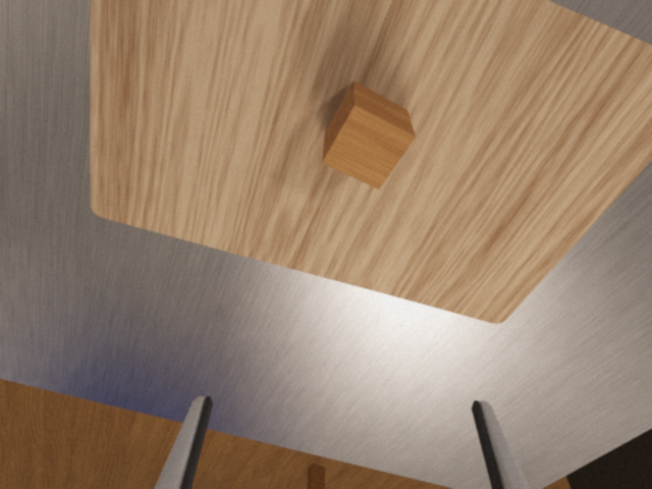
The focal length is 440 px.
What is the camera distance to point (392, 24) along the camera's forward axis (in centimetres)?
29.9

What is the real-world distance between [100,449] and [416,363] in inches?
91.41

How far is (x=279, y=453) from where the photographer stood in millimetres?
2213

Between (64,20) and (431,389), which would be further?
(431,389)

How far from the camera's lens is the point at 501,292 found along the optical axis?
45.4 cm

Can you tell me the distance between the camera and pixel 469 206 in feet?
1.27

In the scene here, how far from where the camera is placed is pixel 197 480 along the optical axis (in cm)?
243.9

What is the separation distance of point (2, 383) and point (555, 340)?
2.23m

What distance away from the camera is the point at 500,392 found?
566 mm

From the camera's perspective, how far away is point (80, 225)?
1.369ft

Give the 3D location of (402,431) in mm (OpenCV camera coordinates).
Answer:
(112, 272, 635)

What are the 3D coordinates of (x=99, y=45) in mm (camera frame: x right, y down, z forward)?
(-163, -143, 314)

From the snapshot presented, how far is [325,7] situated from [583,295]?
37.7 centimetres

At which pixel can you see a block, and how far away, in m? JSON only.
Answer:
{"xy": [367, 137], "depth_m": 0.300}

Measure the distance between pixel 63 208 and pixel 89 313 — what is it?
0.15 meters

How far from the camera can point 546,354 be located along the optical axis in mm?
514

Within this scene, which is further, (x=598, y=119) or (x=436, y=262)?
(x=436, y=262)

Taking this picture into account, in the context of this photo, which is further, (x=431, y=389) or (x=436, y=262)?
(x=431, y=389)
